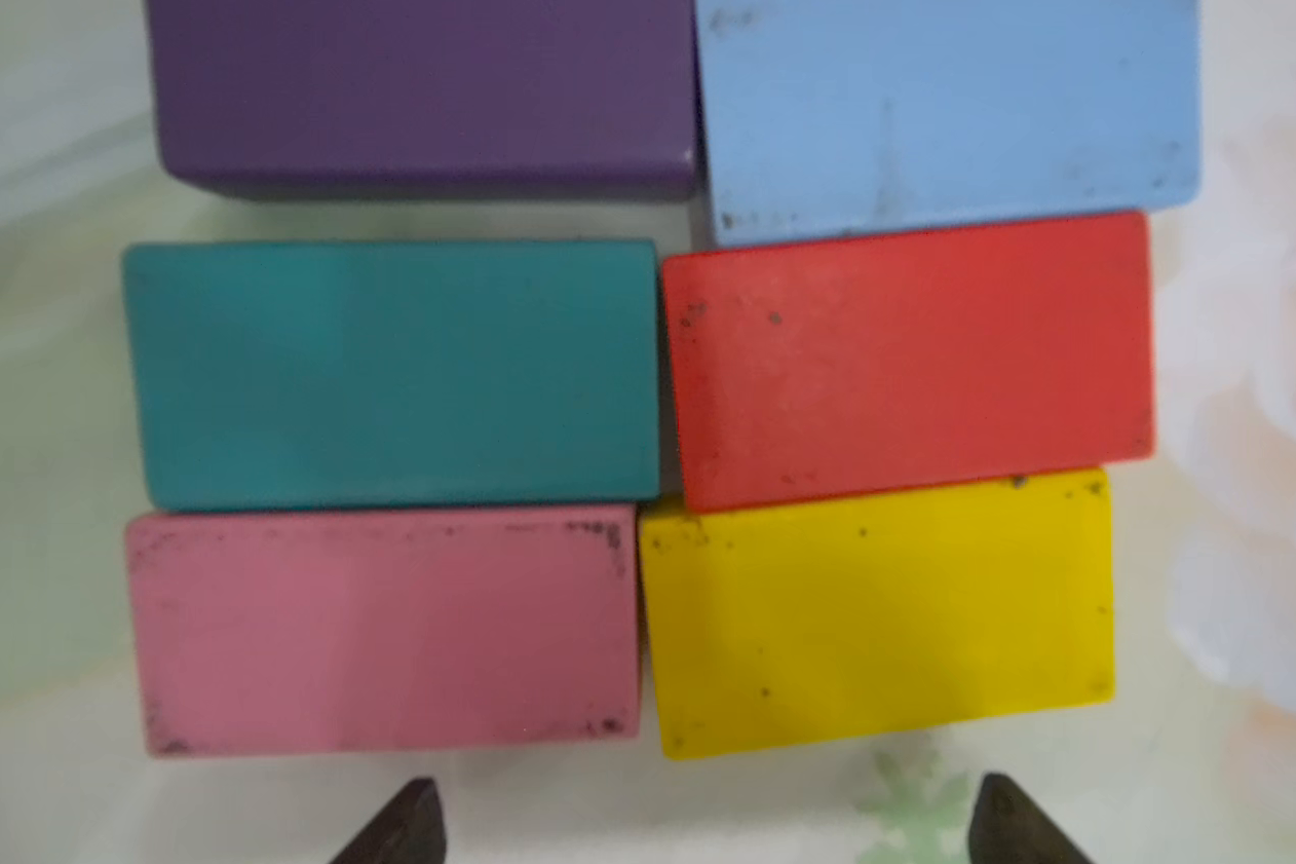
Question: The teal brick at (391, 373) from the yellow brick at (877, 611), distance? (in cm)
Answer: 6.5 centimeters.

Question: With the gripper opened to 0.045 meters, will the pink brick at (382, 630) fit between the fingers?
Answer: Yes.

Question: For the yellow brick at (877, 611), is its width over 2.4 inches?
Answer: No.

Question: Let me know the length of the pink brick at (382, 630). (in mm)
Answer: 59 millimeters.

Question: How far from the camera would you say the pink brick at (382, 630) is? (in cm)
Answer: 8.3 centimeters.

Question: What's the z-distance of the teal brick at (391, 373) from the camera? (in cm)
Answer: 8.0 centimeters.

